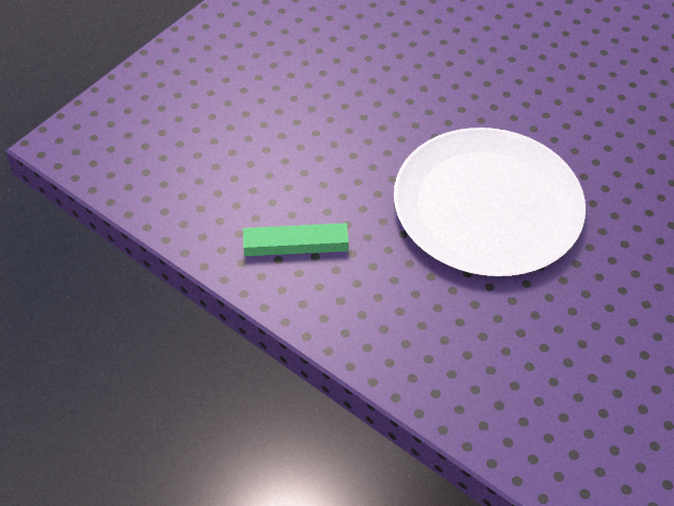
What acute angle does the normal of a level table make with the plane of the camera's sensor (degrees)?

approximately 54 degrees

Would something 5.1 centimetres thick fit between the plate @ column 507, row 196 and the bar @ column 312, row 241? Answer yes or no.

no

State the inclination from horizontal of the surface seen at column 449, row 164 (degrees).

approximately 1 degree

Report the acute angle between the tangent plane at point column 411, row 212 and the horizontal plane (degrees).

approximately 24 degrees

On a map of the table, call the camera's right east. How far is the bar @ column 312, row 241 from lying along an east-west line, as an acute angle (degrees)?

approximately 4 degrees

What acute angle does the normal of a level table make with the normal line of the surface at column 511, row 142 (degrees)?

approximately 27 degrees

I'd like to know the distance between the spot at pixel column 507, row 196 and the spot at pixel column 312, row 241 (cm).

approximately 14.2 centimetres

